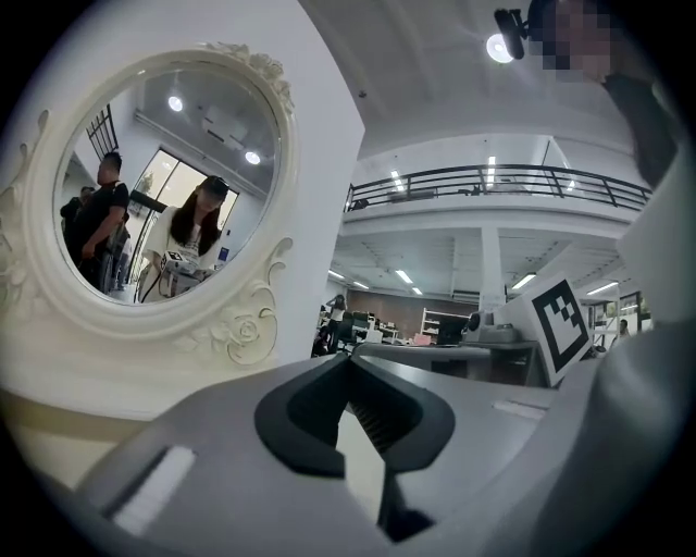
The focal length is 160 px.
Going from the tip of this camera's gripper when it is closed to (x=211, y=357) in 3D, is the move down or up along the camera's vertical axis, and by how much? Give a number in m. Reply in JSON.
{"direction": "down", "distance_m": 0.105}

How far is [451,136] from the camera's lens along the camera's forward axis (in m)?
2.556

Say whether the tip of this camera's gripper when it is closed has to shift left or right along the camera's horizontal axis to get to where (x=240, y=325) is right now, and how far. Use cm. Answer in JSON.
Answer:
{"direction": "left", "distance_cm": 21.8}

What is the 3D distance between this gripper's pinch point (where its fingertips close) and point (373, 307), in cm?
551.1

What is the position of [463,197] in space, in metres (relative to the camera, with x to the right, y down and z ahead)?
(1.691, -1.143, 1.956)

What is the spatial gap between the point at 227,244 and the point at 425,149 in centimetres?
519.7

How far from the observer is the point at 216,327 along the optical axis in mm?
260

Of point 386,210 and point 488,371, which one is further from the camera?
point 386,210

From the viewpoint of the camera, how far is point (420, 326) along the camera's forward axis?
508.5cm

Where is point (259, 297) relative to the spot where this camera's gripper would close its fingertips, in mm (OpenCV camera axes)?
(-200, -6, 222)

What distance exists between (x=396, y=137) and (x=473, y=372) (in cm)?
449.3

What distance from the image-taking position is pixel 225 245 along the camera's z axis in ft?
0.937

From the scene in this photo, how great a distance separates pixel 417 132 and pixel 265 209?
13.850 feet

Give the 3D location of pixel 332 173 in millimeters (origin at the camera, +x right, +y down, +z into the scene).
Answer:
(-56, -383, 552)

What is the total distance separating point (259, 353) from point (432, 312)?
18.994ft

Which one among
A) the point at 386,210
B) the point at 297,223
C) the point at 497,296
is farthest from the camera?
the point at 386,210

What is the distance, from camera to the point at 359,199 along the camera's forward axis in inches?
131.82

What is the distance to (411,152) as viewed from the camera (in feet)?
12.246

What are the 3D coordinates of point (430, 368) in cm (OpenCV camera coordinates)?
(5.5, 6.1, 9.3)

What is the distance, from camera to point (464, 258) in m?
3.002

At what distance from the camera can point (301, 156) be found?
1.355ft

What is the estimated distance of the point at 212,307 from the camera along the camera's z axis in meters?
0.244

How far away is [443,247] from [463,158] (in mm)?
2682

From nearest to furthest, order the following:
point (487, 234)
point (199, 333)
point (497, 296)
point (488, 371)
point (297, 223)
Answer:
point (488, 371) → point (199, 333) → point (297, 223) → point (497, 296) → point (487, 234)

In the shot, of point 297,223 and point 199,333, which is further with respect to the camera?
point 297,223

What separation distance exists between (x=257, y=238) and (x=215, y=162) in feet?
0.646

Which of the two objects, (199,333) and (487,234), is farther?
(487,234)
